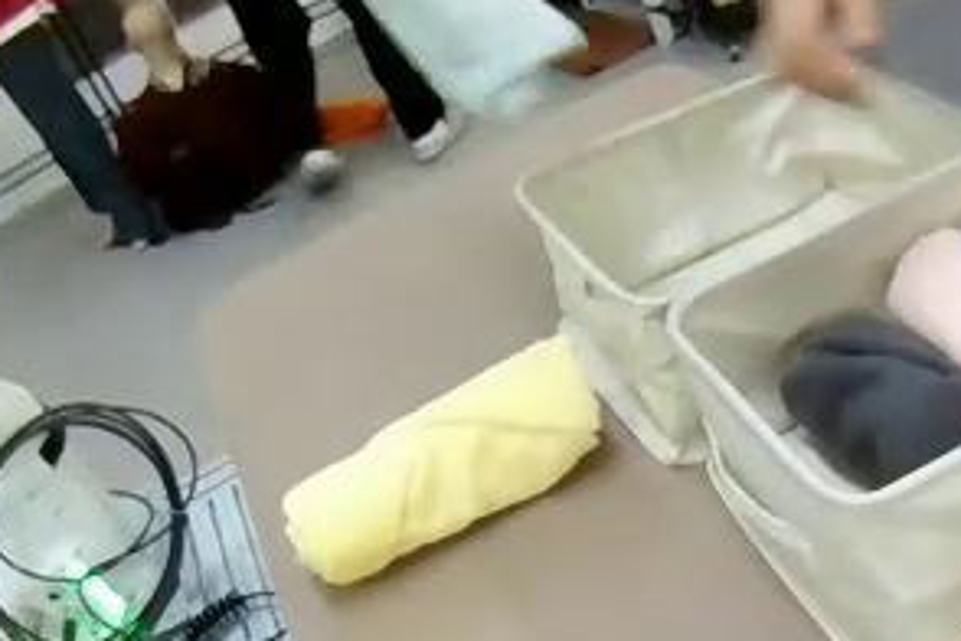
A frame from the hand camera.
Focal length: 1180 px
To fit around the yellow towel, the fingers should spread 8.3 cm.
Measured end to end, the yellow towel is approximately 22.0 cm.
